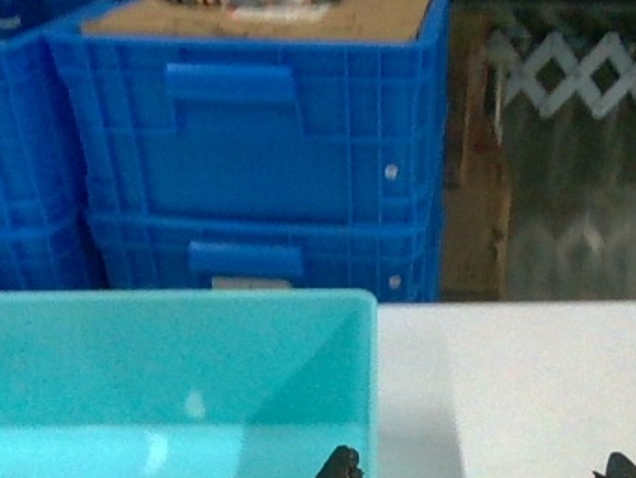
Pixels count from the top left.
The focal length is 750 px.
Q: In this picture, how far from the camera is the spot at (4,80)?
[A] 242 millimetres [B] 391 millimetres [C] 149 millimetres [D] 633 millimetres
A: [D] 633 millimetres
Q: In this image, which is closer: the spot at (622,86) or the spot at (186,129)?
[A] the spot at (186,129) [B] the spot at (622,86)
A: [A] the spot at (186,129)
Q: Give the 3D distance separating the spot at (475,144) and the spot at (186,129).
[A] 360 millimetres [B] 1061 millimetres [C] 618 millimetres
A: [C] 618 millimetres
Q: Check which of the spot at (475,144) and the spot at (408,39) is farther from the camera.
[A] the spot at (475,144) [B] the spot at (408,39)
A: [A] the spot at (475,144)
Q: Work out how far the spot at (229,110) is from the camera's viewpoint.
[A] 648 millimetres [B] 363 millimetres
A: [A] 648 millimetres
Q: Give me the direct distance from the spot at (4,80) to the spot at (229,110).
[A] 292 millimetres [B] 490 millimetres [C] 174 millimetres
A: [C] 174 millimetres
